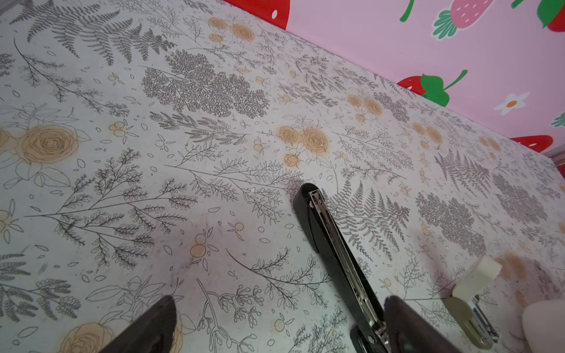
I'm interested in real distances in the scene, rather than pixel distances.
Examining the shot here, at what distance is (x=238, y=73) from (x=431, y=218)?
0.350 metres

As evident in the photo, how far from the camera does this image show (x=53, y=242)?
160 millimetres

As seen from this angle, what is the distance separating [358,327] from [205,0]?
0.498 m

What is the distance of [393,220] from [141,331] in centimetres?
29.3

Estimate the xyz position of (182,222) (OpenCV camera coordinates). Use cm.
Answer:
(-9.2, 4.0, 19.8)

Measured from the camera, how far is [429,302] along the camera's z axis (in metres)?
0.247

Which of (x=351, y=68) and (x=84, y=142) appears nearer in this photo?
(x=84, y=142)

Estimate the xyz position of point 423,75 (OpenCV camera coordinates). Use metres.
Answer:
(0.326, -0.217, 0.503)

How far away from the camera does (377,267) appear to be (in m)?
0.246

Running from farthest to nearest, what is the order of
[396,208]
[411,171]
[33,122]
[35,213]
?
[411,171] → [396,208] → [33,122] → [35,213]

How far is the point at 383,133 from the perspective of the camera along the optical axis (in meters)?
0.377

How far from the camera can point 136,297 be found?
0.161m

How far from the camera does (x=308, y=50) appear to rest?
42.2 centimetres

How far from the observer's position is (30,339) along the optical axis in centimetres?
13.3

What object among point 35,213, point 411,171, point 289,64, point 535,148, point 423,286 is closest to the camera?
point 35,213

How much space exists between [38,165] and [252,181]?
0.598 ft

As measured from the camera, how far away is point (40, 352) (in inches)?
5.19

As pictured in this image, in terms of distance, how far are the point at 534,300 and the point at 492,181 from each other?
20.7 cm

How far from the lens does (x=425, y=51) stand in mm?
465

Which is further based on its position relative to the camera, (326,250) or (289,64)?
(289,64)

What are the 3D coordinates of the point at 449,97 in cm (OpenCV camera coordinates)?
(41.3, -18.1, 53.6)

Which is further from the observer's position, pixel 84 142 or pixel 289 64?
pixel 289 64

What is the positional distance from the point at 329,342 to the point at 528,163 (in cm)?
68.4
